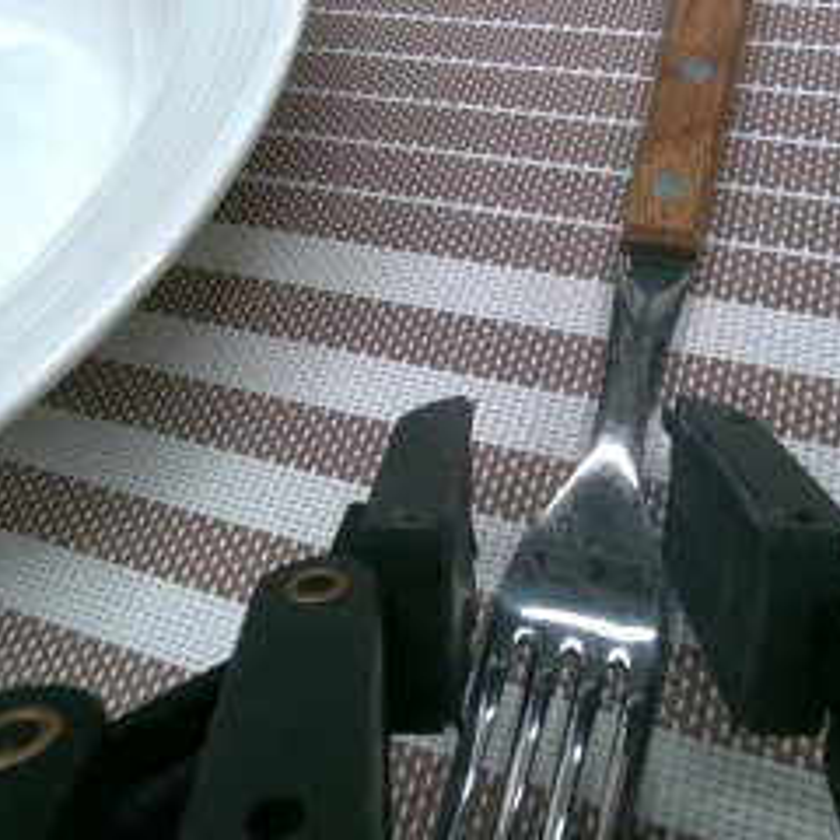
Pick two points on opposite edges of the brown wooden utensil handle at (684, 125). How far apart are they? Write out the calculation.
Physical span ≈ 1.3 cm
Edges: (649, 118), (721, 133)
Span in the image = √((721 − 649)² + (133 − 118)²) = 74 px
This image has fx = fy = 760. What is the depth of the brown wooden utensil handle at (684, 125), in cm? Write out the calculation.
Distance from the camera = focal length × physical span ÷ span in the image = 760 × 1.3 ÷ 74 = 13.4 cm
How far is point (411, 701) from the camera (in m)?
0.07
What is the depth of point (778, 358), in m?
0.12
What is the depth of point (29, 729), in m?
0.06
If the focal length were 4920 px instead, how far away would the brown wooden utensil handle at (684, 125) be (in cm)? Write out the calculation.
Distance from the camera = focal length × physical span ÷ span in the image = 4920 × 1.3 ÷ 74 = 86.4 cm
